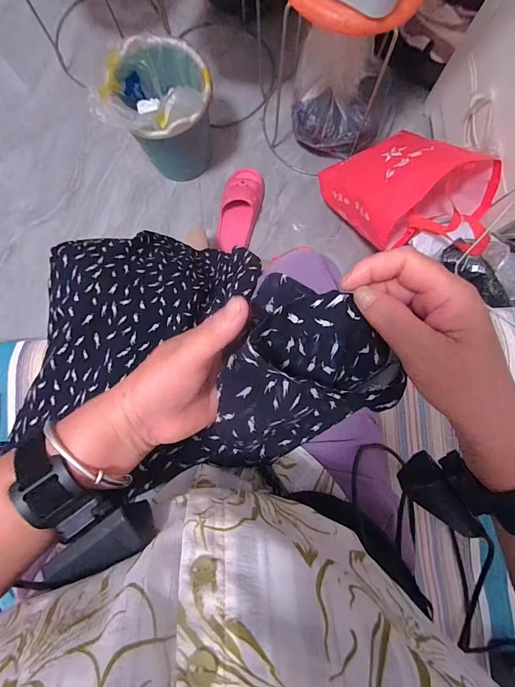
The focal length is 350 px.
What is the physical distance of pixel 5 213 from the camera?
1057mm

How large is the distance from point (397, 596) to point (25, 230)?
1.25m

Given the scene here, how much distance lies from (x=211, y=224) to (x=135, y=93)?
14.78 inches

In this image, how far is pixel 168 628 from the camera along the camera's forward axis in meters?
0.16

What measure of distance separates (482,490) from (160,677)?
211 millimetres

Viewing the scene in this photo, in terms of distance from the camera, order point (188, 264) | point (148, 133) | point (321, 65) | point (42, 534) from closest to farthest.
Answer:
point (42, 534) → point (188, 264) → point (148, 133) → point (321, 65)

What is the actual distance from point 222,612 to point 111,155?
1.25 m

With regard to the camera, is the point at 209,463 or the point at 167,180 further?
the point at 167,180

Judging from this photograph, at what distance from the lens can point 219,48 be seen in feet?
3.87

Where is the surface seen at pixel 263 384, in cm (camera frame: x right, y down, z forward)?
(0.4, 2.8, 23.9)

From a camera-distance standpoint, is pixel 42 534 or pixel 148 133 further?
pixel 148 133

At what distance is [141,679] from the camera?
14.2 cm

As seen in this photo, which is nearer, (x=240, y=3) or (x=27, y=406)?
(x=27, y=406)

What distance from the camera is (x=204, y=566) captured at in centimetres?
18.4

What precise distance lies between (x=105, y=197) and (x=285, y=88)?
647mm

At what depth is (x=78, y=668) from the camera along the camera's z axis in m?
0.14

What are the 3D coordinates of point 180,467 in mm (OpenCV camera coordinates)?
(-77, 125, 347)

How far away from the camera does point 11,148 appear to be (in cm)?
110.9

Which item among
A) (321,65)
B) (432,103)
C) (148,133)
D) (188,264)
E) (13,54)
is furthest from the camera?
(13,54)

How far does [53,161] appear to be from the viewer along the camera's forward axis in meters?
1.09

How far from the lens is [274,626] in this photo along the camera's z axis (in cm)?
16.5

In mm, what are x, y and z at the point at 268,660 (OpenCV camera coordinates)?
(5, 139, 152)

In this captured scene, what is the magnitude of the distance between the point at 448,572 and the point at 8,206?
54.78 inches
